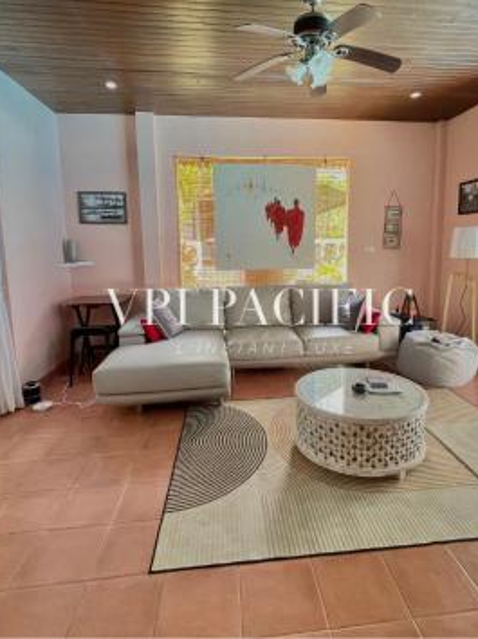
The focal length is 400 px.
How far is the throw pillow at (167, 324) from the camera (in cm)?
363.1
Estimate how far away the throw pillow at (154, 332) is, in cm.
348.0
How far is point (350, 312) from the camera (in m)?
3.955
